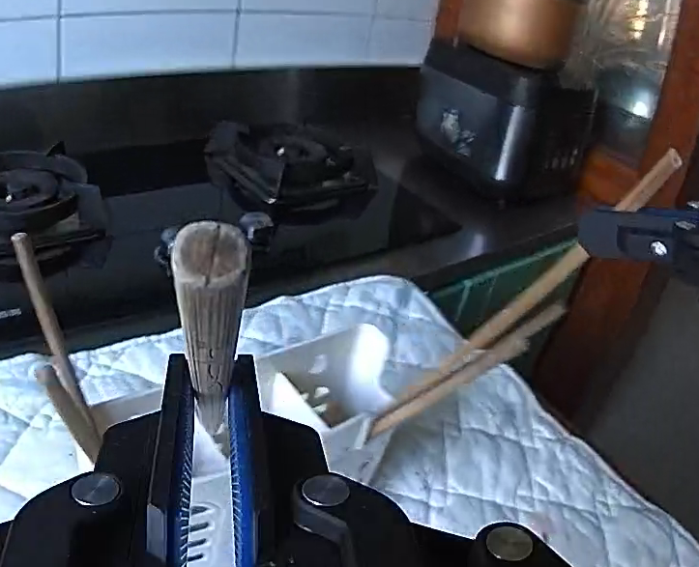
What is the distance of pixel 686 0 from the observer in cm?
85.7

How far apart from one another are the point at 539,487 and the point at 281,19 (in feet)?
3.03

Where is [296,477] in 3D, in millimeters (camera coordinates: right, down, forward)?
(-7, 31, 91)

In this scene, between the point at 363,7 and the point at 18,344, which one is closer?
the point at 18,344

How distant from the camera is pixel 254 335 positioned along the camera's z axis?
22.39 inches

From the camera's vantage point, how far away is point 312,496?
8.3cm

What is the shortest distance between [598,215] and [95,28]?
2.879ft

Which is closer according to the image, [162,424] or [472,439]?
[162,424]

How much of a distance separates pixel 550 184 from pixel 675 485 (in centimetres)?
119.5

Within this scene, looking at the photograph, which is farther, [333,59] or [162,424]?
[333,59]

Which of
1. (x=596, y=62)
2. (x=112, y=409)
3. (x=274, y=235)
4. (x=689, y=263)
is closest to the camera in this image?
(x=689, y=263)

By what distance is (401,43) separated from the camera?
1.27 m

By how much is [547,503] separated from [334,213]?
53.3 centimetres

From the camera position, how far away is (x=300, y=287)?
70.2 cm

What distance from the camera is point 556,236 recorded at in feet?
3.27

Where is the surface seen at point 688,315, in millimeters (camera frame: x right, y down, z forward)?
(1185, 136, 1822)

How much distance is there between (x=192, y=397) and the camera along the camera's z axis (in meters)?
0.11

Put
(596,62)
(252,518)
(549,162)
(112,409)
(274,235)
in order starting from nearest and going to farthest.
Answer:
(252,518), (112,409), (274,235), (549,162), (596,62)

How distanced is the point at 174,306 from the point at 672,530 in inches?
21.80

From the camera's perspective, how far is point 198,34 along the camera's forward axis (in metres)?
0.96

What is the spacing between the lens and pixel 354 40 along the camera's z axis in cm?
117.9

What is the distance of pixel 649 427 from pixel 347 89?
136.2cm

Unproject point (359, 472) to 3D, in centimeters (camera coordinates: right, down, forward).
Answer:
(1.0, 12.4, 38.0)
